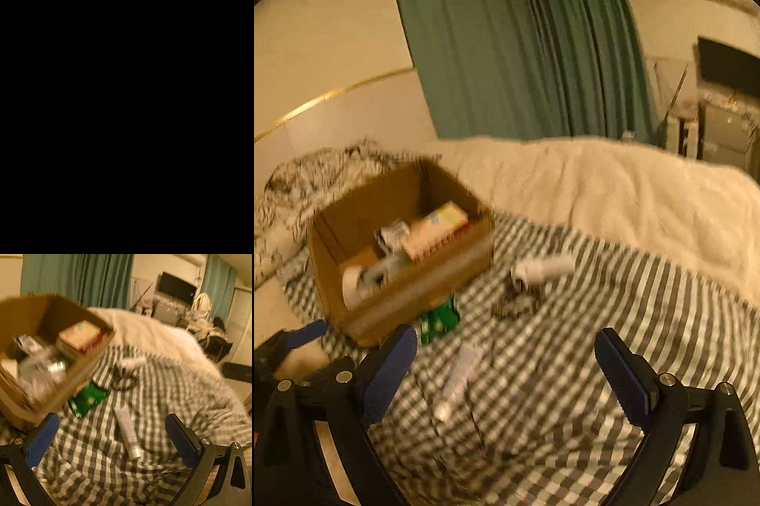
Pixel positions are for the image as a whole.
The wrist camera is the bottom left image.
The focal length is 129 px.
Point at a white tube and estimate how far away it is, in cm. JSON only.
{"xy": [128, 433], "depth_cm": 21.3}
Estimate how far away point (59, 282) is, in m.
1.33
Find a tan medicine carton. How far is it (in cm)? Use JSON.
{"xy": [78, 336], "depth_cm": 24.4}
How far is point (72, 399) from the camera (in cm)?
25.1
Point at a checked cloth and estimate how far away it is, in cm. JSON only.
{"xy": [95, 464], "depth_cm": 17.4}
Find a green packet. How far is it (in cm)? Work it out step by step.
Pixel: (88, 399)
Edges: (80, 390), (94, 406)
Apparent span = √((94 − 80)² + (406 − 390)²) = 21 px
Real span ≈ 4.3 cm
Distance = focal length × real span ÷ apparent span = 129 × 4.3 ÷ 21 = 26.4 cm
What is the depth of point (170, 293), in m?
1.84
